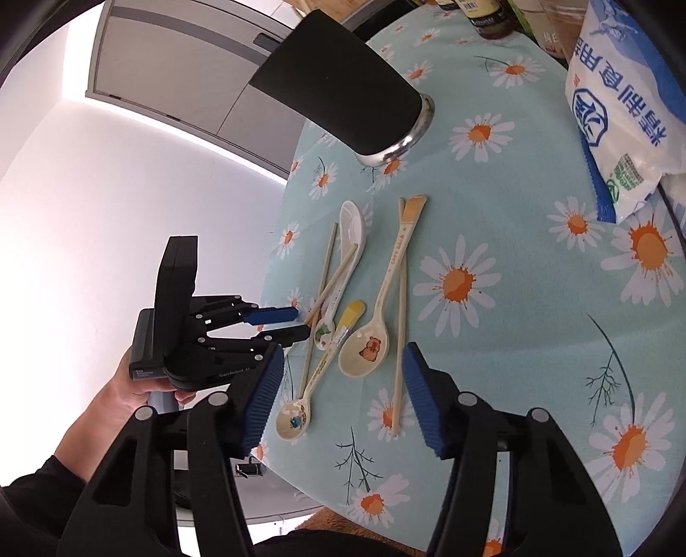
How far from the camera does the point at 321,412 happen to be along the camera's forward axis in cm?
22.3

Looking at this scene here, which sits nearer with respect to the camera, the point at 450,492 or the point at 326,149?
the point at 450,492

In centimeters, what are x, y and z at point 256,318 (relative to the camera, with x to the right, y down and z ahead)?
(-9.1, 3.7, 27.3)

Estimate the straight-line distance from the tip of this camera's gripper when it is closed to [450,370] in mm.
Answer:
73

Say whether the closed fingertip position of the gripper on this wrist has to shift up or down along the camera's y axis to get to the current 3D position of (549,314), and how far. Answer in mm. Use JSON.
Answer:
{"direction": "up", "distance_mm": 20}

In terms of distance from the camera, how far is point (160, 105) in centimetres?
101.6

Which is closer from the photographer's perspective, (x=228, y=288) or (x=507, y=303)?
(x=507, y=303)

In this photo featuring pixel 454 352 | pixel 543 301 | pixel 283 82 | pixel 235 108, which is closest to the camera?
pixel 543 301

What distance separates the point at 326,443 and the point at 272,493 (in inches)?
54.28

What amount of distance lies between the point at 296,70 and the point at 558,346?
27.2 cm

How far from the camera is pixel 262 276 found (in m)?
1.592

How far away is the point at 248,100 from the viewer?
3.692 feet

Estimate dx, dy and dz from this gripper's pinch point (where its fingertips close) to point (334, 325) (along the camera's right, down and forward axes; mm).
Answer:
(-6, 2, 116)

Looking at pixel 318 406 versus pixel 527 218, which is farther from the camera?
pixel 318 406

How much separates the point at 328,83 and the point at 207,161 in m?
1.608

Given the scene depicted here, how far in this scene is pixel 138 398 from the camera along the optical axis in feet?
0.565

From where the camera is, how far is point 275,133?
136.4cm

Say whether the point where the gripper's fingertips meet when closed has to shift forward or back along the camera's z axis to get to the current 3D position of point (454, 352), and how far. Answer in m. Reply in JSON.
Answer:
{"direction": "forward", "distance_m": 0.021}

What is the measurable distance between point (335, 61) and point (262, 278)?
59.52 inches

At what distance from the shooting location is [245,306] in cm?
27.5

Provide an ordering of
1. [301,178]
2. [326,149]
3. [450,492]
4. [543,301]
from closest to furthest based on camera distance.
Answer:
[450,492] < [543,301] < [326,149] < [301,178]

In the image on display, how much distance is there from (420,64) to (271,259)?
0.383 meters

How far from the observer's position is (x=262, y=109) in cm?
118.5

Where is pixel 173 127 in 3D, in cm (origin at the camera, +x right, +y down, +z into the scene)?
(-105.4, -99.4, 119.9)

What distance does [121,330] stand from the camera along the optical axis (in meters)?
0.995

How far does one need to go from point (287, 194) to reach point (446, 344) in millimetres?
393

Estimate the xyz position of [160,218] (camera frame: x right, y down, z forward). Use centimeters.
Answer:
(-100.7, -37.3, 119.8)
